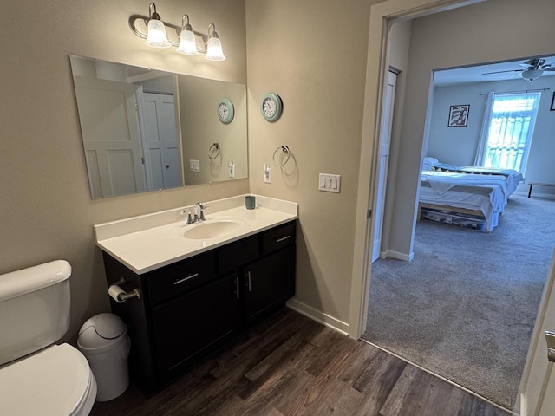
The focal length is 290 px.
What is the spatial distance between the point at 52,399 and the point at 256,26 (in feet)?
7.82

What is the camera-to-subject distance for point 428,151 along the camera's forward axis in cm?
755

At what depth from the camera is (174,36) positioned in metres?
1.82

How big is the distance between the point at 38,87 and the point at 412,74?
10.1ft

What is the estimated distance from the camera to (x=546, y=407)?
0.90 metres

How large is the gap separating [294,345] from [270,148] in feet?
4.70

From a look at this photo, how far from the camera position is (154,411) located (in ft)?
4.99

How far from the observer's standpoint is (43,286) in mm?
1306

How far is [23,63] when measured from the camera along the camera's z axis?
1333 mm

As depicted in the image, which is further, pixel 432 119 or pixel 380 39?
pixel 432 119

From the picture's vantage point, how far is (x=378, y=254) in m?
3.40

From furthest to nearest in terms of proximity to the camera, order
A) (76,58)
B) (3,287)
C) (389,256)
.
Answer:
(389,256) > (76,58) > (3,287)

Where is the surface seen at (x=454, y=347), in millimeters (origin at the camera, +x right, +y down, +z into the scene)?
(1203, 950, 1984)

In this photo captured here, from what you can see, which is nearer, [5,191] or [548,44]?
[5,191]

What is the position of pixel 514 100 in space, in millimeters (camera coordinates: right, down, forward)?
(5135, -2338, 6332)

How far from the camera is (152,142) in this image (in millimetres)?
1871

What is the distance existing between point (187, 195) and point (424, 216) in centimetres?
414

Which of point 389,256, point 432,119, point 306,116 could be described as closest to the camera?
point 306,116

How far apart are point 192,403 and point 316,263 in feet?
3.79

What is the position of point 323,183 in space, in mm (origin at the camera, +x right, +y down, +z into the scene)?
(317, -169, 1999)

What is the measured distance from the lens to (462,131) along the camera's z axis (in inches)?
274

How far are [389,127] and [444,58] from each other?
763 mm

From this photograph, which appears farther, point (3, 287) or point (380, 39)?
point (380, 39)
